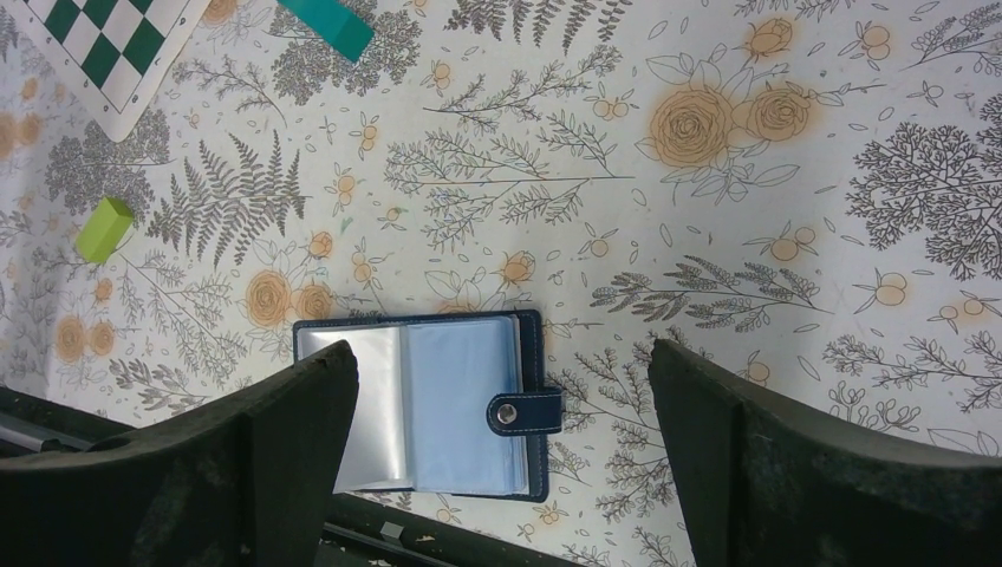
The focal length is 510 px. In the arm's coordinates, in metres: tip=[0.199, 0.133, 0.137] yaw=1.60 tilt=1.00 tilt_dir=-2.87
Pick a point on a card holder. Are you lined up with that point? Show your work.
Card holder: at (477, 414)
Where the gripper would land if lowered vertically: (595, 342)
Offset right in the picture ≈ -0.062 m
Offset up in the picture ≈ -0.039 m
Picture right, in the arm's axes = (cos(yaw), sin(yaw)) = (cos(1.60), sin(1.60)) = (-0.029, 1.000)
Picture up, in the arm's axes = (-sin(yaw), cos(yaw)) = (-1.000, -0.029)
Move = offset right × picture right + offset up × picture up = -0.062 × (-0.029, 1.000) + (-0.039) × (-1.000, -0.029) = (0.041, -0.061) m
New position = tip + move = (0.199, 0.133) + (0.041, -0.061) = (0.240, 0.072) m
Distance to move = √(0.041² + (-0.061)²) = 0.073 m
Lined up (within 0.02 m)? 0.073 ≥ 0.02, so no
